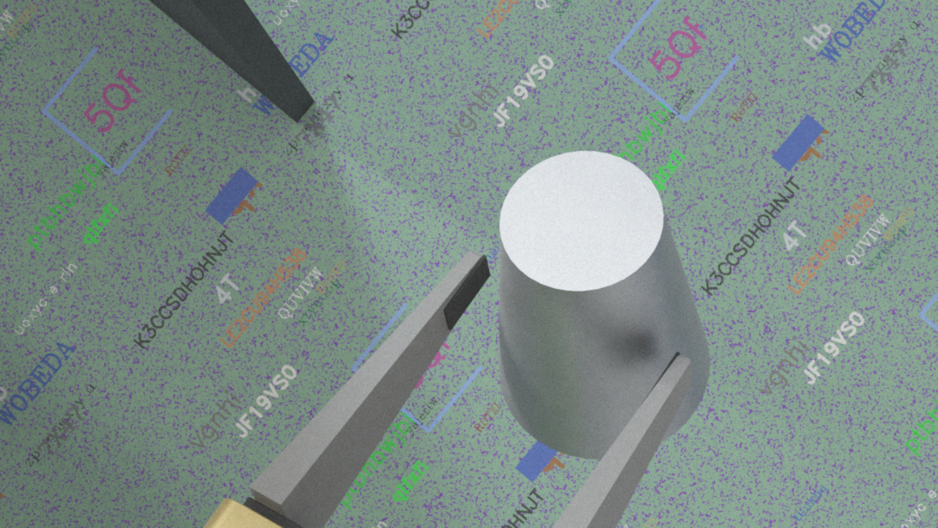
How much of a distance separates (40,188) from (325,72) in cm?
21.9

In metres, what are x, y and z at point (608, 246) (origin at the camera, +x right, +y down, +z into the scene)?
(0.044, -0.005, 0.750)

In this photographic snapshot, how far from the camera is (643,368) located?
78.3cm

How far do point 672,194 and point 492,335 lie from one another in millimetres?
162

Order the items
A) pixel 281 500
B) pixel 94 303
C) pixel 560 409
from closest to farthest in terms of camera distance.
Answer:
pixel 281 500, pixel 560 409, pixel 94 303

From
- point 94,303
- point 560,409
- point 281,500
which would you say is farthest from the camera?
point 94,303

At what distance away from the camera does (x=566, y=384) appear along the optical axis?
78.7 centimetres

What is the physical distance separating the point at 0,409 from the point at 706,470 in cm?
50.2

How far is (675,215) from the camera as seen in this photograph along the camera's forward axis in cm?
169.4

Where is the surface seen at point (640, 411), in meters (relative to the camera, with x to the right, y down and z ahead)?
(0.055, 0.047, 0.762)

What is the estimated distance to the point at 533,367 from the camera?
0.790 m

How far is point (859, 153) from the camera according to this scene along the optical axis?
169.5 centimetres

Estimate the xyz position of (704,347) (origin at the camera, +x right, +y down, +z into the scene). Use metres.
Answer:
(0.081, 0.029, 0.824)

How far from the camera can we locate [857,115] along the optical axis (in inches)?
66.75

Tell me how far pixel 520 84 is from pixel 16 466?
44.9cm

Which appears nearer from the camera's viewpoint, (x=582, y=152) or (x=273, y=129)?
(x=582, y=152)

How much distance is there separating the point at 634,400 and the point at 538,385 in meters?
0.033

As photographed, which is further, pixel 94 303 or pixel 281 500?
pixel 94 303

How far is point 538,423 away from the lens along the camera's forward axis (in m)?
0.817

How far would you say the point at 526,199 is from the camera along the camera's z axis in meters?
0.763

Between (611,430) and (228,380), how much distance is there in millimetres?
912

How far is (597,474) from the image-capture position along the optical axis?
2.456ft

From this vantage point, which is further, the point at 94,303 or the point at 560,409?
the point at 94,303
